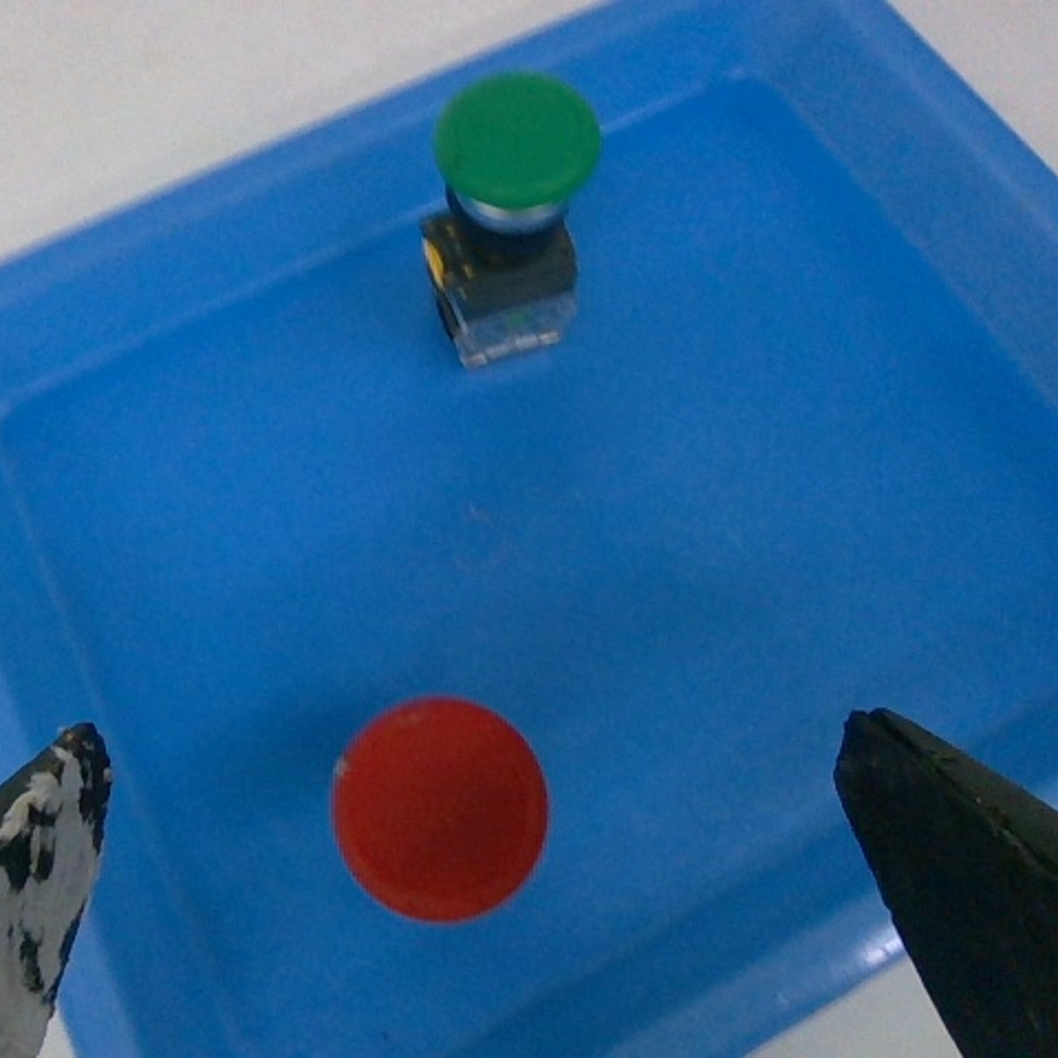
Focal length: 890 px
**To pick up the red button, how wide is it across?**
3.8 centimeters

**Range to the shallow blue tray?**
26.0 centimeters

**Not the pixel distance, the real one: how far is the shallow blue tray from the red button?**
13.0 centimeters

